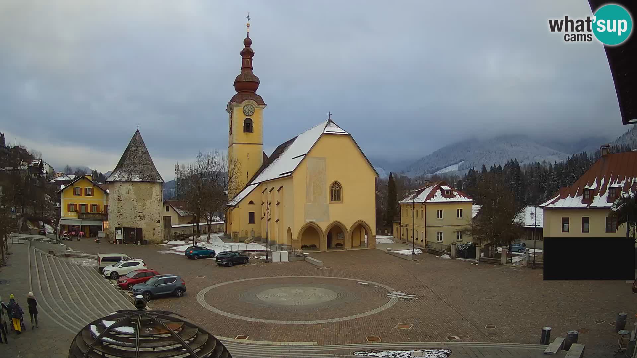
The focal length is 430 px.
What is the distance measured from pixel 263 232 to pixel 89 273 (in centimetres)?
2367

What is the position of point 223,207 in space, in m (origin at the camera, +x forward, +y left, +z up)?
(54.84, 12.15, -3.64)

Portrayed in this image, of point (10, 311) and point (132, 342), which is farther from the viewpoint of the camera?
point (10, 311)

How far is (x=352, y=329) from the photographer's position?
15852mm

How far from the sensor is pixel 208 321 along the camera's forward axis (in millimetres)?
16734

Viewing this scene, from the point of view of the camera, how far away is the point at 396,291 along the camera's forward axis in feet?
73.4

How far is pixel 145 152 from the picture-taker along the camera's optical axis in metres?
47.6

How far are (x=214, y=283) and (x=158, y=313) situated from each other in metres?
17.0

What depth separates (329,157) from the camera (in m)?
41.1

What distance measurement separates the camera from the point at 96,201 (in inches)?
2133

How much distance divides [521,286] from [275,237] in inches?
993

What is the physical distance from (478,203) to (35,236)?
6187 centimetres

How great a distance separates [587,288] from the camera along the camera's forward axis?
72.3 ft

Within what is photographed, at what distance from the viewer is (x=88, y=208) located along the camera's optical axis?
53.6m

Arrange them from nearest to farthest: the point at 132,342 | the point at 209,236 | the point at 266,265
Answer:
1. the point at 132,342
2. the point at 266,265
3. the point at 209,236

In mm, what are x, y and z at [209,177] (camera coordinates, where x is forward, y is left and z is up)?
(55500, 14195, 151)

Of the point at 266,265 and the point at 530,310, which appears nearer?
the point at 530,310

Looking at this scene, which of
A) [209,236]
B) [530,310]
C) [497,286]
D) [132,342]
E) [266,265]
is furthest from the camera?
[209,236]

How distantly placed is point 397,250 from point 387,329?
84.4 ft

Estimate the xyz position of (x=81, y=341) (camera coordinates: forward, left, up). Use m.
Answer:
(7.27, 4.04, -2.77)

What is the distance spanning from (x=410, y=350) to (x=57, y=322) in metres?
12.2

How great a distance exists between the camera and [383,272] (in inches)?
1107

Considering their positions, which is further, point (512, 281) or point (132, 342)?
point (512, 281)
